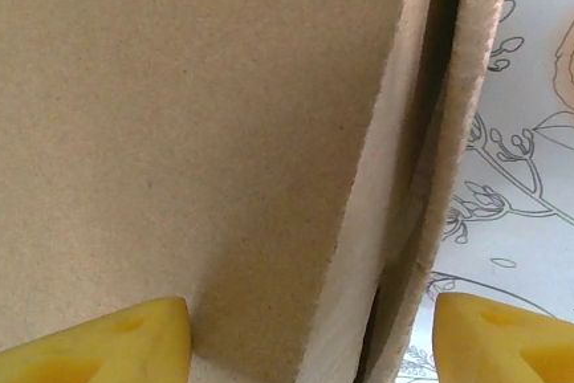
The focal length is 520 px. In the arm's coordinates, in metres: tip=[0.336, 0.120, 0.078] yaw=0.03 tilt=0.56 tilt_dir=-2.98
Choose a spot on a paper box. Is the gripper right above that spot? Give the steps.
Paper box: pixel (167, 49)
Spot straight below the gripper: (312, 320)
Offset right in the image ≈ -0.034 m
Offset up in the image ≈ 0.043 m
Image right, in the arm's axes = (cos(yaw), sin(yaw)) = (cos(0.03), sin(0.03)) = (1.000, 0.030)
Image up, in the arm's axes = (-sin(yaw), cos(yaw)) = (-0.030, 1.000)
Move = offset right × image right + offset up × image up = -0.034 × (1.000, 0.030) + 0.043 × (-0.030, 1.000) = (-0.035, 0.042) m
Goal = tip + move = (0.336, 0.120) + (-0.035, 0.042) = (0.301, 0.162) m
Distance to move = √((-0.035)² + 0.042²) = 0.055 m
Lined up (within 0.02 m)? 0.055 ≥ 0.02, so no
